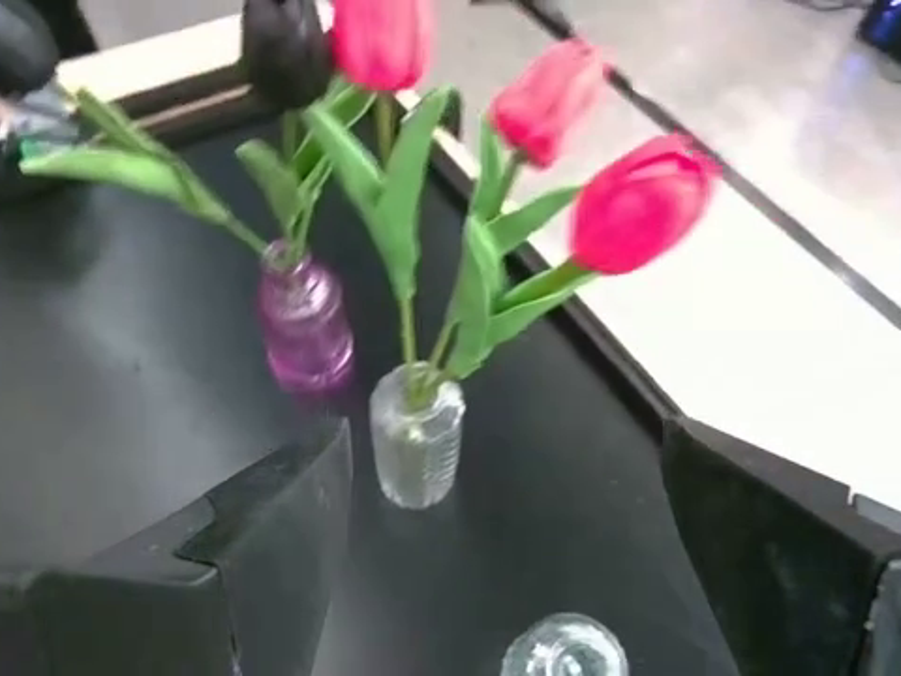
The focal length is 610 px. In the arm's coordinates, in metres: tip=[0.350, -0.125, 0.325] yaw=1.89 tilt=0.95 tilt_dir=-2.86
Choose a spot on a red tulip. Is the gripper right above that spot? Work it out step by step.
Red tulip: at (642, 199)
Where the gripper would land: (452, 658)
Offset right in the image ≈ 0.038 m
Offset up in the image ≈ 0.077 m
Image right, in the arm's axes = (cos(yaw), sin(yaw)) = (cos(1.89), sin(1.89)) = (-0.314, 0.949)
Image up, in the arm's axes = (-sin(yaw), cos(yaw)) = (-0.949, -0.314)
Move = offset right × image right + offset up × image up = 0.038 × (-0.314, 0.949) + 0.077 × (-0.949, -0.314) = (-0.085, 0.012) m
New position = tip + move = (0.350, -0.125) + (-0.085, 0.012) = (0.265, -0.113) m
Length of the move = √((-0.085)² + 0.012²) = 0.086 m
Lined up (within 0.02 m)? 0.086 ≥ 0.02, so no
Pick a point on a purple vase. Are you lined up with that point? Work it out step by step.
Purple vase: at (299, 297)
Where the gripper would land: (452, 658)
Offset right in the image ≈ -0.108 m
Offset up in the image ≈ 0.200 m
Image right, in the arm's axes = (cos(yaw), sin(yaw)) = (cos(1.89), sin(1.89)) = (-0.314, 0.949)
Image up, in the arm's axes = (-sin(yaw), cos(yaw)) = (-0.949, -0.314)
Move = offset right × image right + offset up × image up = -0.108 × (-0.314, 0.949) + 0.200 × (-0.949, -0.314) = (-0.156, -0.165) m
New position = tip + move = (0.350, -0.125) + (-0.156, -0.165) = (0.194, -0.290) m
Length of the move = √((-0.156)² + (-0.165)²) = 0.227 m
Lined up (within 0.02 m)? 0.227 ≥ 0.02, so no
